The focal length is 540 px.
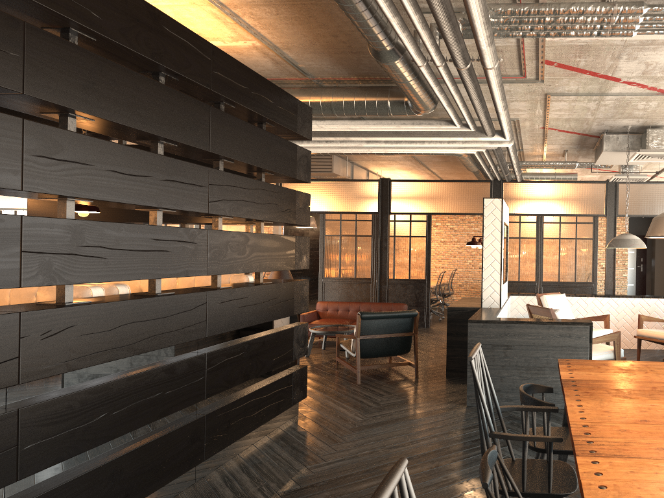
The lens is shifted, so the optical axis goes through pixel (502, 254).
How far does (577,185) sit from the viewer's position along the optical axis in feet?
30.4

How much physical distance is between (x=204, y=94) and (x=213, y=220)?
2.69 feet

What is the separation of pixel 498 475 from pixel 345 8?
2517mm

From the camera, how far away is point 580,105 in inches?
233

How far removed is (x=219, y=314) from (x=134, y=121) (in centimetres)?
131

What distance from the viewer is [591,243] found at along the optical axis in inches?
405

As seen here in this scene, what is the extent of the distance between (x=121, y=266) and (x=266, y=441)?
6.56ft

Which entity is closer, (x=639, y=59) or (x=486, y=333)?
(x=639, y=59)

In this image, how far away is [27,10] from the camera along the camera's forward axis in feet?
7.44

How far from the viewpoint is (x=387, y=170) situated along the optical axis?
1092 cm

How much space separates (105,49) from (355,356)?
13.3 ft

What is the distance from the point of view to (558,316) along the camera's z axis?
5.60 m

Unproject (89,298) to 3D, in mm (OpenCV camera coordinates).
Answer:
(-2114, 226, 2755)

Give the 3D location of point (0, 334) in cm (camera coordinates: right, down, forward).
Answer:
(-193, 31, 207)

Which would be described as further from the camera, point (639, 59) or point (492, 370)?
point (492, 370)

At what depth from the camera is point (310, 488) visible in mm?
3314

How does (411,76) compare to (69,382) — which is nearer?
(69,382)

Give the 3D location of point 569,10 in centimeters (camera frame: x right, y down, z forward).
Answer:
(38, -143, 315)

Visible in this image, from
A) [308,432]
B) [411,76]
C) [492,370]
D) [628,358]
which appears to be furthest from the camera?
[628,358]

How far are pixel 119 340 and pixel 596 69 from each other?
399cm

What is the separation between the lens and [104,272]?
2562mm

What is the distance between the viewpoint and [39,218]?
2.22 m

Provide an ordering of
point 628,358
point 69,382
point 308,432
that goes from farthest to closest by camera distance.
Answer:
point 628,358, point 308,432, point 69,382
